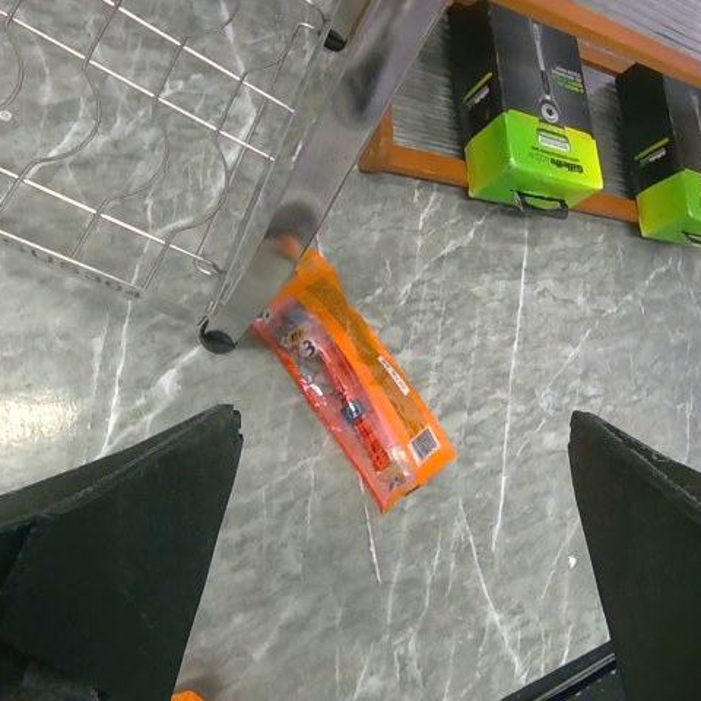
With a tolerance of 2 in, is the gripper pointed at the black-and-lime pack @ (523, 110)?
Answer:
No
If the hand keeps moving straight where it points, how far until the fingertips are level with the black-and-lime pack @ (523, 110)? Round it.
Answer:
13 in
Check whether the orange pack @ (342, 365) sits less than 7 in away from the jaw tips.
Answer:
No
